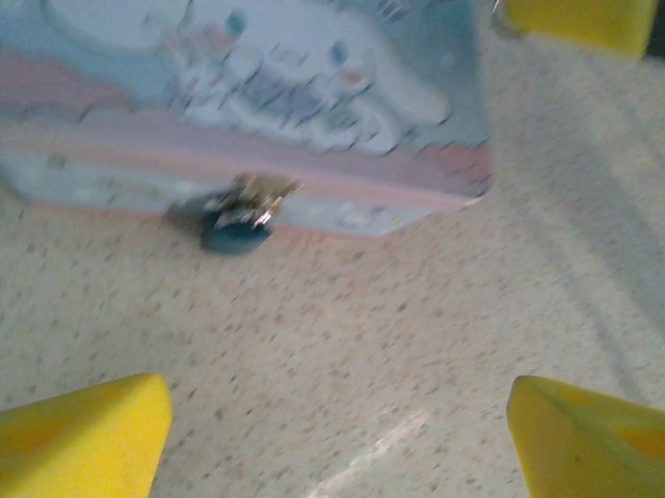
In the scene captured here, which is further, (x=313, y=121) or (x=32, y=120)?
(x=313, y=121)

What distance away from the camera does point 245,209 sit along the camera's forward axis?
147mm

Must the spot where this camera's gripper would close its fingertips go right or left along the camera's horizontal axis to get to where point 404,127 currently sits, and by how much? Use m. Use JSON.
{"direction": "right", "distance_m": 0.024}

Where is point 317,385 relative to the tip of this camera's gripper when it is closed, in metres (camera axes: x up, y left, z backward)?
(-0.029, 0.008, -0.094)

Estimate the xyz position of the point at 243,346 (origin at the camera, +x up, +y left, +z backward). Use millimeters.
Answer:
(-43, 39, -177)

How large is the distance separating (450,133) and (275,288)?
10.1 cm

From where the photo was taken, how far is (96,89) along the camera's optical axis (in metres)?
0.101

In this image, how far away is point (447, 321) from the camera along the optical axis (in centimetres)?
22.6

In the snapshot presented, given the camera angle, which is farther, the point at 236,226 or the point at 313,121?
the point at 236,226

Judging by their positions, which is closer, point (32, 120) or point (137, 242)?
point (32, 120)

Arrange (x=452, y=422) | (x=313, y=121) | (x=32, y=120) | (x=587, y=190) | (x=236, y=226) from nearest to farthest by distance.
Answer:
(x=32, y=120) → (x=313, y=121) → (x=236, y=226) → (x=452, y=422) → (x=587, y=190)

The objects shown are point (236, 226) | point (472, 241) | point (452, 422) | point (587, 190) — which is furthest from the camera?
point (587, 190)

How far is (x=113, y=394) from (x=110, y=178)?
0.074 metres

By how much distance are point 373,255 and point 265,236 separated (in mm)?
74

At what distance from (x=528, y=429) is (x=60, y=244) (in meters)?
0.169

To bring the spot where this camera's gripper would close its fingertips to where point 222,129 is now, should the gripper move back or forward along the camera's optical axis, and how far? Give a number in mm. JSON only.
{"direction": "forward", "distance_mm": 21}

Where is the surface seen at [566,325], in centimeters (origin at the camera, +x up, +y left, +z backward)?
(-5.1, -15.6, -26.7)

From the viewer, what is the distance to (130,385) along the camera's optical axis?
0.083 metres

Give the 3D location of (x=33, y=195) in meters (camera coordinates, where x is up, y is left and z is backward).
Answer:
(0.020, 0.110, -0.148)

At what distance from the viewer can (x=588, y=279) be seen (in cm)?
28.6

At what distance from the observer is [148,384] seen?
3.35 inches

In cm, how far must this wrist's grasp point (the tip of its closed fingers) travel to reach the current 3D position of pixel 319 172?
6.6

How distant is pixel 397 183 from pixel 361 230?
0.061 meters

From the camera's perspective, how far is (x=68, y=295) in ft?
0.504

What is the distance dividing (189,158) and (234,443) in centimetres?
12.1

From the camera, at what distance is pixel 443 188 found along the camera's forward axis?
0.477ft

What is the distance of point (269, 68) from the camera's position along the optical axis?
124 mm
